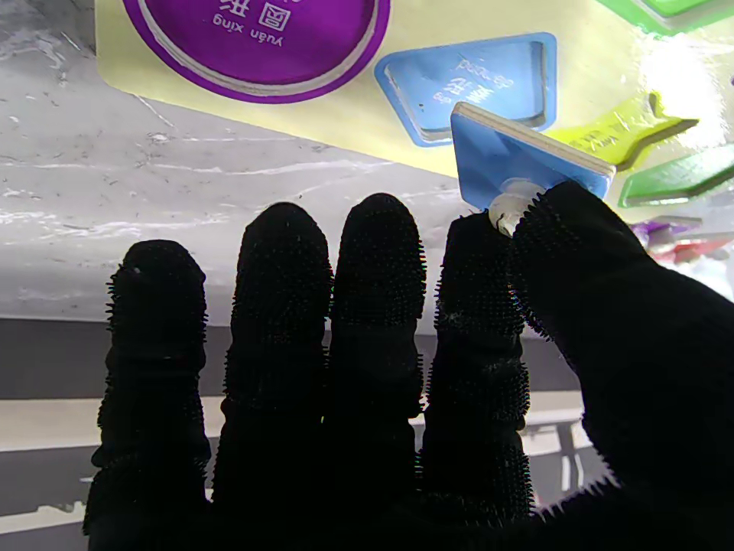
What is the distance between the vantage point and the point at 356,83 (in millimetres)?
103

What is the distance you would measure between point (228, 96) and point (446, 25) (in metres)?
0.053

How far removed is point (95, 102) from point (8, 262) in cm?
16.3

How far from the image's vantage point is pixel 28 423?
31.7cm

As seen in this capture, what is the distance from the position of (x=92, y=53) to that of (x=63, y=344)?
1.086ft

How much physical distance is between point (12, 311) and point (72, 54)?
0.982 feet

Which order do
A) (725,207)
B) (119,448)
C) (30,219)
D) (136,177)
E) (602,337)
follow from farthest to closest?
(725,207), (30,219), (136,177), (119,448), (602,337)

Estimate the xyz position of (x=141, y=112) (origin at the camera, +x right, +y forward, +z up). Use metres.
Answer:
(-0.062, 0.112, 0.044)

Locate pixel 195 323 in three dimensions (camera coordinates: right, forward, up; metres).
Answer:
(-0.043, 0.102, -0.012)

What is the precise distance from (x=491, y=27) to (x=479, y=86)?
0.018 meters

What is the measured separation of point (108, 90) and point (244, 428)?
8.9cm

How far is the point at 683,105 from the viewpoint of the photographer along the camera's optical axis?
0.123 m

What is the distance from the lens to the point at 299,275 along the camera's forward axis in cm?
8.7

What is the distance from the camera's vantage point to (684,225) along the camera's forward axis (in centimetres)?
23.3

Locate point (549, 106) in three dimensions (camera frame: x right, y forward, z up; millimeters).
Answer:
(51, 119, 47)

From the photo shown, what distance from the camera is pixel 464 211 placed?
0.645 ft

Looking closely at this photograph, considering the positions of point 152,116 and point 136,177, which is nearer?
point 152,116

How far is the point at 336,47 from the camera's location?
0.092m

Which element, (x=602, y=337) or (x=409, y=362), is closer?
(x=602, y=337)

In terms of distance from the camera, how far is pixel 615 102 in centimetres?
12.0

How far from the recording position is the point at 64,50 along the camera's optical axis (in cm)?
9.0

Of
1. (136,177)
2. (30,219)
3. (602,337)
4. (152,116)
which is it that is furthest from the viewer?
(30,219)

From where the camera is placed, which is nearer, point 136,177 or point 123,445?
point 123,445
